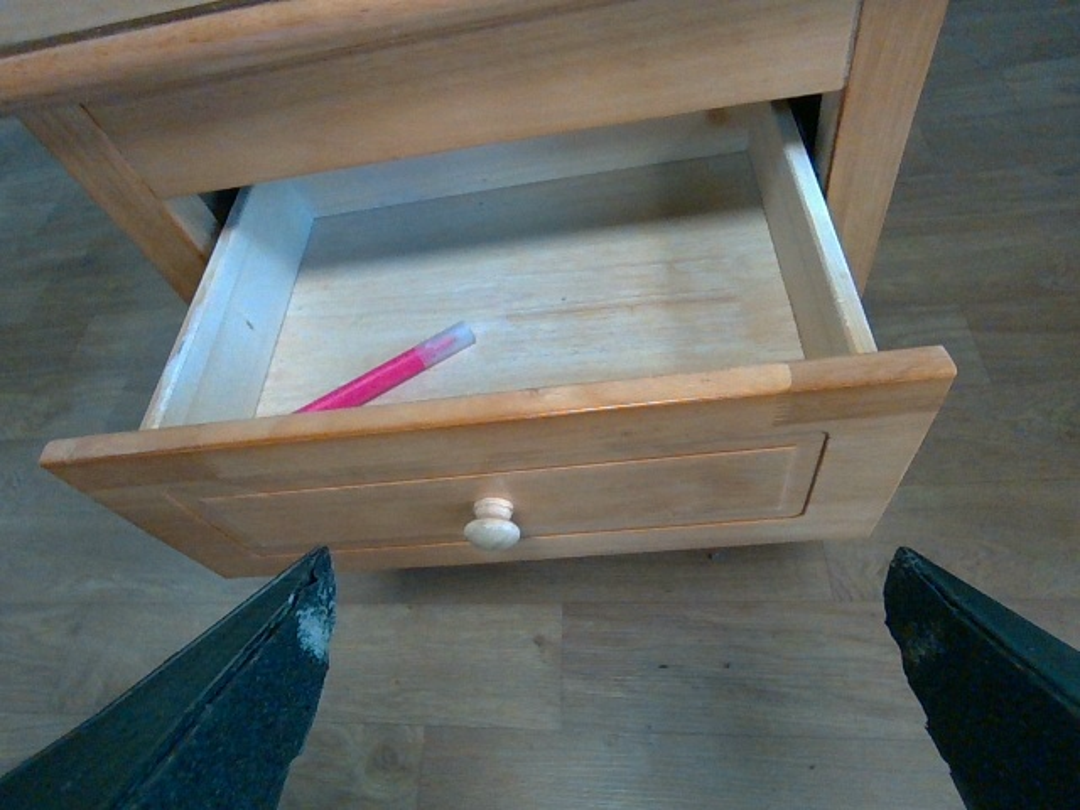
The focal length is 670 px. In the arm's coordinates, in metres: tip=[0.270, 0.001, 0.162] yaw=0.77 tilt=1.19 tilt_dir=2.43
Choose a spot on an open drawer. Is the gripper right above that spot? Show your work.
Open drawer: at (507, 446)
Spot straight below the gripper: below the picture
Error right in the picture ≈ -0.048 m
Error up in the picture ≈ 0.110 m
Picture right, in the arm's axes = (cos(yaw), sin(yaw)) = (cos(0.77), sin(0.77)) = (0.718, 0.696)
Picture up, in the arm's axes = (-sin(yaw), cos(yaw)) = (-0.696, 0.718)
Move = error right · picture right + error up · picture up = -0.048 · (0.718, 0.696) + 0.110 · (-0.696, 0.718) = (-0.111, 0.046) m
Target = tip + move = (0.270, 0.001) + (-0.111, 0.046) = (0.159, 0.047) m
Length of the move = √((-0.111)² + 0.046²) = 0.120 m
Lined up (within 0.02 m)? 0.120 ≥ 0.02, so no
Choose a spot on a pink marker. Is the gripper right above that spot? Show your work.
Pink marker: at (377, 383)
Spot straight below the gripper: below the picture
Error right in the picture ≈ -0.151 m
Error up in the picture ≈ 0.218 m
Picture right, in the arm's axes = (cos(yaw), sin(yaw)) = (cos(0.77), sin(0.77)) = (0.718, 0.696)
Picture up, in the arm's axes = (-sin(yaw), cos(yaw)) = (-0.696, 0.718)
Move = error right · picture right + error up · picture up = -0.151 · (0.718, 0.696) + 0.218 · (-0.696, 0.718) = (-0.260, 0.051) m
Target = tip + move = (0.270, 0.001) + (-0.260, 0.051) = (0.010, 0.052) m
Length of the move = √((-0.260)² + 0.051²) = 0.265 m
Lined up (within 0.02 m)? 0.265 ≥ 0.02, so no
